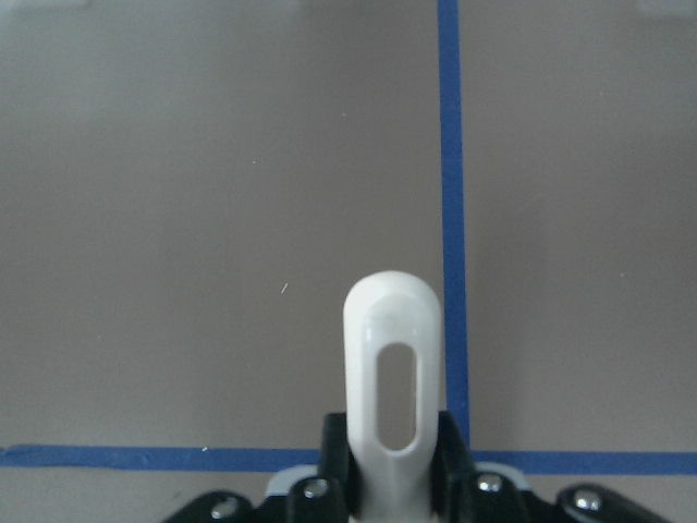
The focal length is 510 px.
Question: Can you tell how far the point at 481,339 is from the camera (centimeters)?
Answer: 22.2 cm.

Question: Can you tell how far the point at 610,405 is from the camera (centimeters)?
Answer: 21.8 cm.

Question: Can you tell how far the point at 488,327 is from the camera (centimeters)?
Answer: 22.2 cm.

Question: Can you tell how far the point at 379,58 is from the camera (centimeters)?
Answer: 23.7 cm.

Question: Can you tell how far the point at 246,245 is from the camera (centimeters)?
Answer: 22.7 cm.

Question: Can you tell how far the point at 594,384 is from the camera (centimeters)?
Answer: 21.9 cm.

